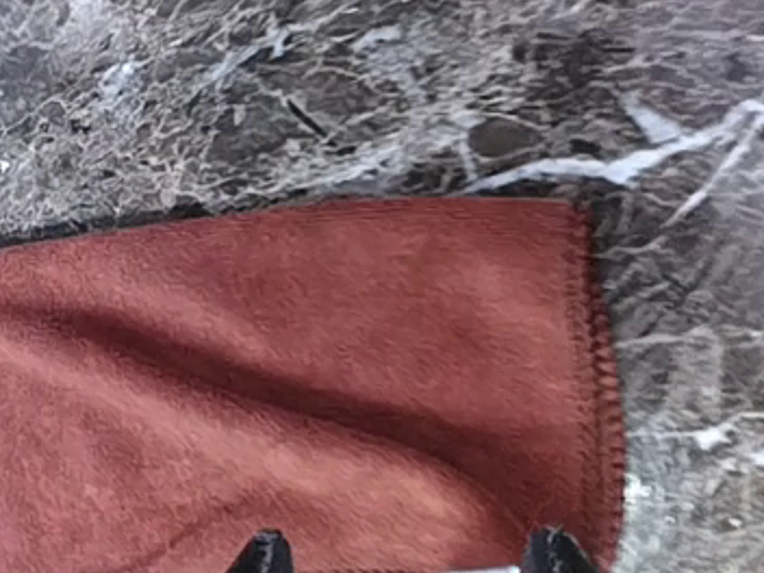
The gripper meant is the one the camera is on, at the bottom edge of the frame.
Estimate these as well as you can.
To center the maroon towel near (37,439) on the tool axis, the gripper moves 0.131 metres left and 0.094 metres down.
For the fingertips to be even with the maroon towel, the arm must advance 0.108 metres.
